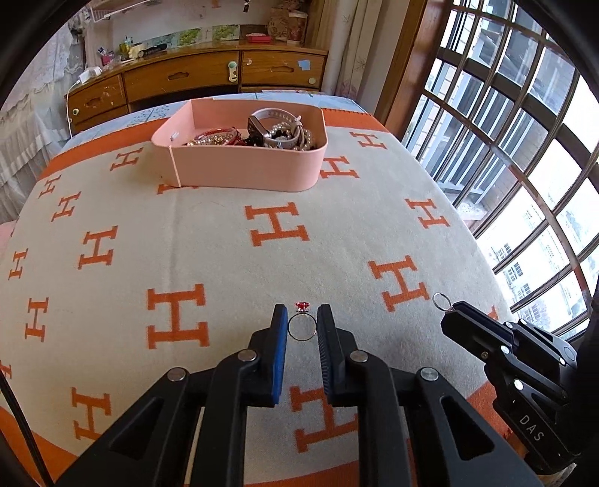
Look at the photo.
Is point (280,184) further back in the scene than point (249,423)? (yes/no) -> Yes.
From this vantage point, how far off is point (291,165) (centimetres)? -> 19.0cm.
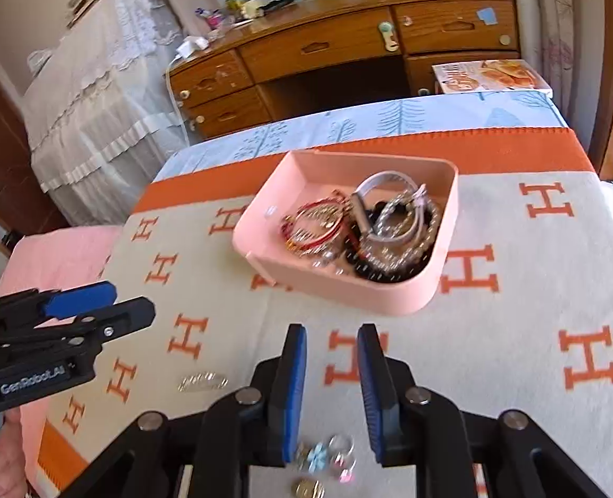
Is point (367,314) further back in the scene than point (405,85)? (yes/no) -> No.
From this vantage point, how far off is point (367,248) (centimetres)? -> 25.7cm.
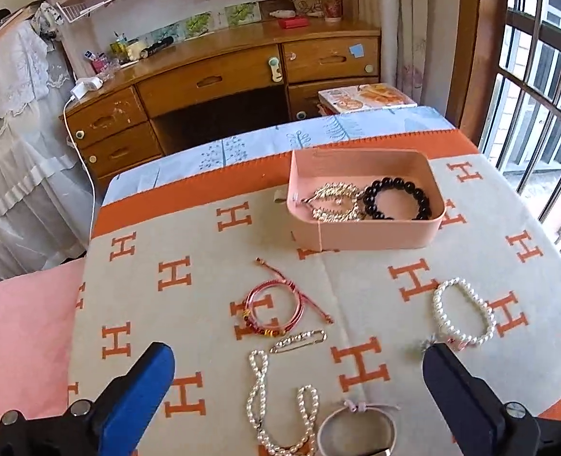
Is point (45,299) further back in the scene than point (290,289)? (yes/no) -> Yes.
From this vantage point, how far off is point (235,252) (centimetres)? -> 34.9cm.
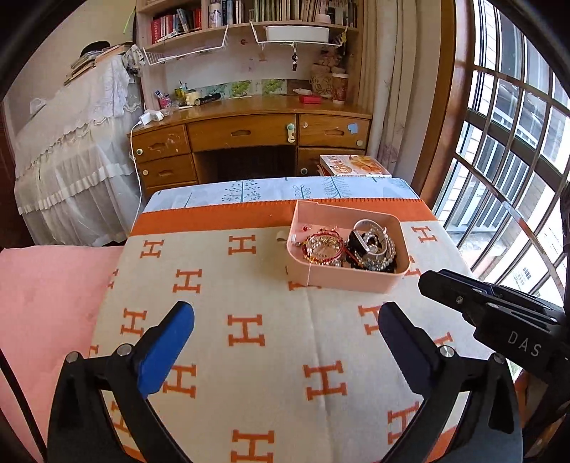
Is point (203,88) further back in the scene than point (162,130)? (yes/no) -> Yes.
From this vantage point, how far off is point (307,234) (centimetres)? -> 37.0cm.
